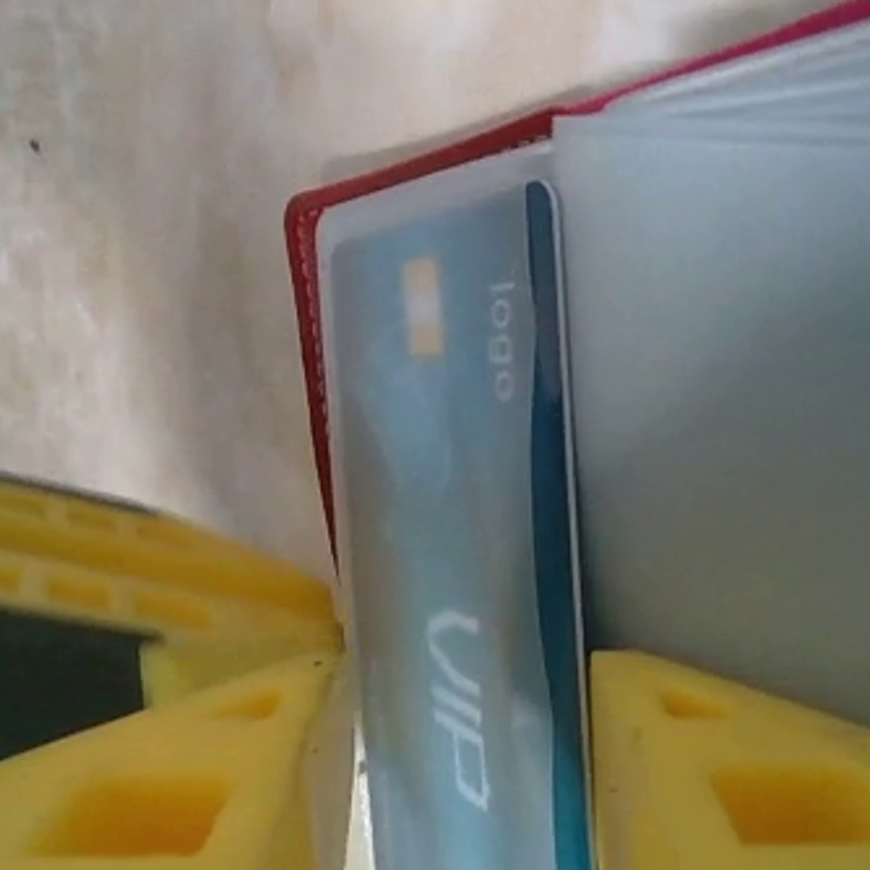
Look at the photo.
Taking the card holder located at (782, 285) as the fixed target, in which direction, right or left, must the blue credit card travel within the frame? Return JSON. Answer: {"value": "right"}
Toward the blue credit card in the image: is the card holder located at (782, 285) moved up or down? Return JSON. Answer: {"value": "down"}
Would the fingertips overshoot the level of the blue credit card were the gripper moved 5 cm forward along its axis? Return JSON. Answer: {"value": true}
